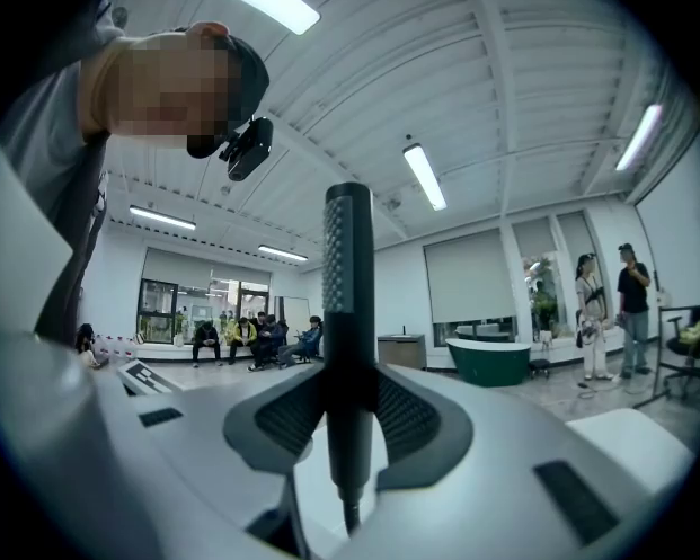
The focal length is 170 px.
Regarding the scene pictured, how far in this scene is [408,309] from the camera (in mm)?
3344

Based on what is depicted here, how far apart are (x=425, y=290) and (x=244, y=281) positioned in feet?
15.04

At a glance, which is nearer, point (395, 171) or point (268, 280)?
point (395, 171)

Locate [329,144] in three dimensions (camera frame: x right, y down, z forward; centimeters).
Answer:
(-21.6, -140.8, 149.1)

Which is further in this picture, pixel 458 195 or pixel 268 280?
pixel 268 280

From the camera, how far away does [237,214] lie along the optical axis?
2.47 meters

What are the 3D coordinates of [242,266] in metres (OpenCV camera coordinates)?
(-2.988, -0.376, 4.304)

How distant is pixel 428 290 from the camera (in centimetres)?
314.9

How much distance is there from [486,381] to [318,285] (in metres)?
4.50

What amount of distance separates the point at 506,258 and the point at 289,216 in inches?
152.61

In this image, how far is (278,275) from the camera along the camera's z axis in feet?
16.19

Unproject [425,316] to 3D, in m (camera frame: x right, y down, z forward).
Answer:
(1.469, 0.705, 3.112)

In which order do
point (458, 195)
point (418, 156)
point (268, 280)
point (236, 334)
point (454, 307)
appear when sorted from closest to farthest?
1. point (418, 156)
2. point (458, 195)
3. point (454, 307)
4. point (236, 334)
5. point (268, 280)

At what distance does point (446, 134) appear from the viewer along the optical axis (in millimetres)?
1289

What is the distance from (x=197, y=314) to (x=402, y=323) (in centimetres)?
477.0

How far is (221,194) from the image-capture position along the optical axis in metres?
1.98

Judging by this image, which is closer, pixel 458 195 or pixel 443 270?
pixel 458 195

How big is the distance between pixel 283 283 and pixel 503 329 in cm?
544.3

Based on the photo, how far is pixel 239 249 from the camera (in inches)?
155.14

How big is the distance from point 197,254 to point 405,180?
183.76 inches

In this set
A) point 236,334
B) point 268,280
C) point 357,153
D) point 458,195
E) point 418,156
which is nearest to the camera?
point 418,156

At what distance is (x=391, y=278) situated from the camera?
3.66 meters

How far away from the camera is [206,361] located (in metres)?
2.97
